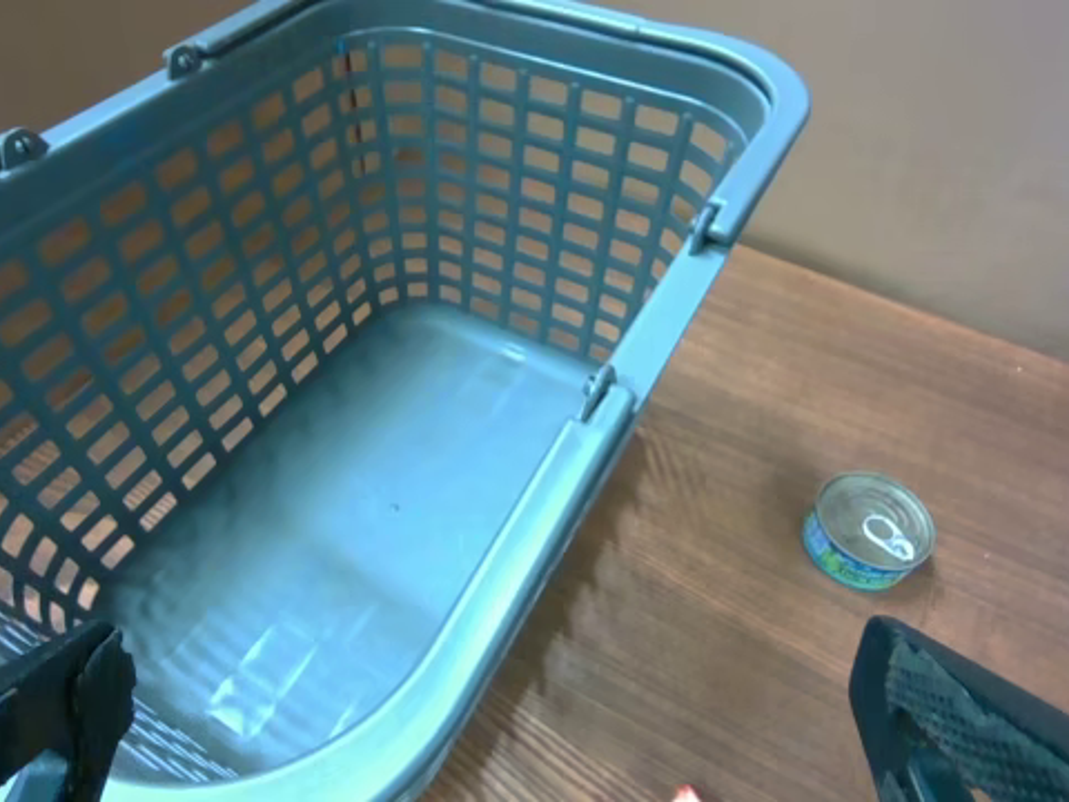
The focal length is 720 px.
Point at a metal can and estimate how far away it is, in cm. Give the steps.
Pixel: (871, 533)
Endpoints: (826, 572), (908, 490)
Size in pixels = √((908 - 826)² + (572 - 490)²) = 116 px
Physical size ≈ 8.1 cm
Distance from the camera = focal length · physical size / size in pixels = 720 · 8.1 / 116 = 50.3 cm
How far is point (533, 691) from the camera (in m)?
0.436
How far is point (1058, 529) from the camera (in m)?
0.511
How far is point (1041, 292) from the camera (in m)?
0.611
